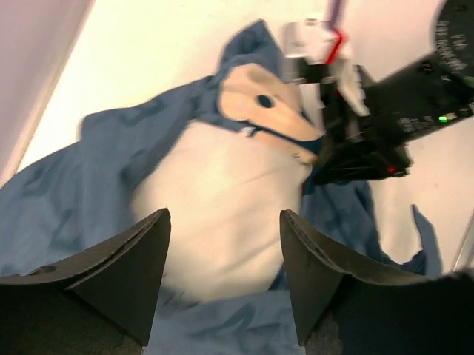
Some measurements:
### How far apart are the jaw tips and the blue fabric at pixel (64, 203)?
Estimated at 208 millimetres.

